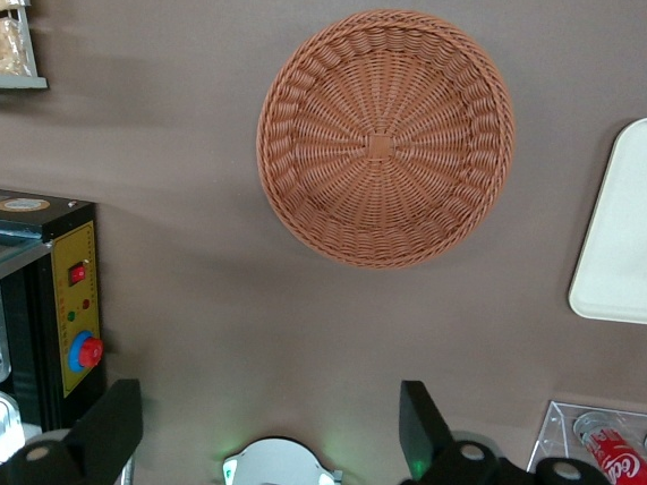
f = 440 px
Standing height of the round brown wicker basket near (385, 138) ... 2 inches.
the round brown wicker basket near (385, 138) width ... 11 inches.
